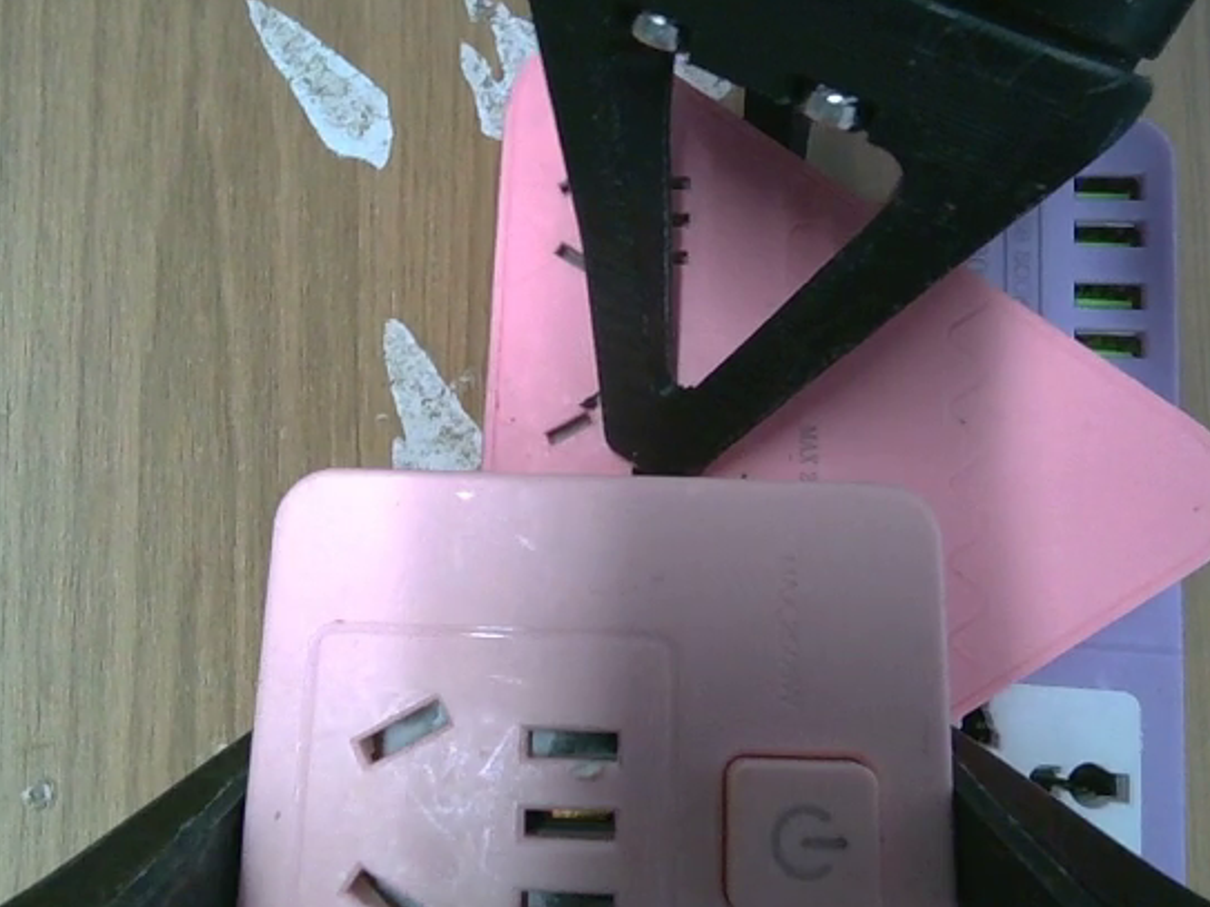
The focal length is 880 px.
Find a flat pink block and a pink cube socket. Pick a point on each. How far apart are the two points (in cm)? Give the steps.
Flat pink block: pixel (1052, 462), depth ≈ 13.3 cm
Pink cube socket: pixel (593, 749), depth ≈ 7.3 cm
Gap across the image ≈ 7.5 cm
Depth gap = 13.3 − 7.3 = 6.0 cm
Distance = √(gap across the image² + depth gap²) = √(7.5² + 6.0²) = 9.6 cm
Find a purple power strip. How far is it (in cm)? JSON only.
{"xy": [1117, 237], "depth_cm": 17.3}
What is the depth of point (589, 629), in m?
0.074
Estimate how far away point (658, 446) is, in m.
0.134
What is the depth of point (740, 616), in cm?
7.4
